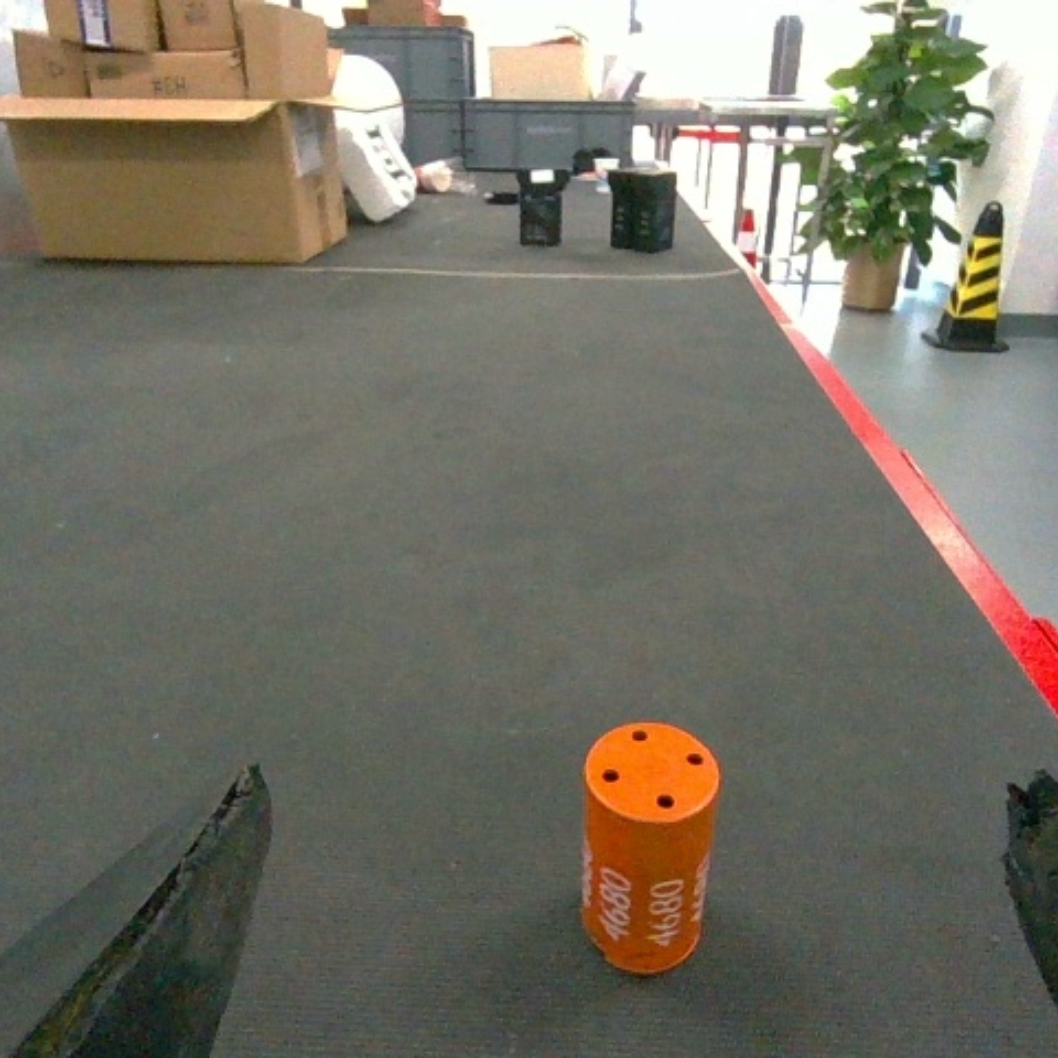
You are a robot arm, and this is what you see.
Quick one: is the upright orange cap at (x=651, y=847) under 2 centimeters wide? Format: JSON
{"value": false}

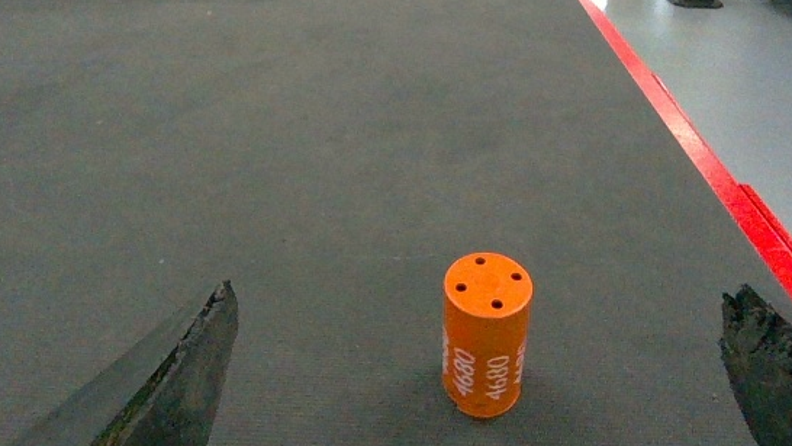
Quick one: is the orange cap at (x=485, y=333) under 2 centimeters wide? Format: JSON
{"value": false}

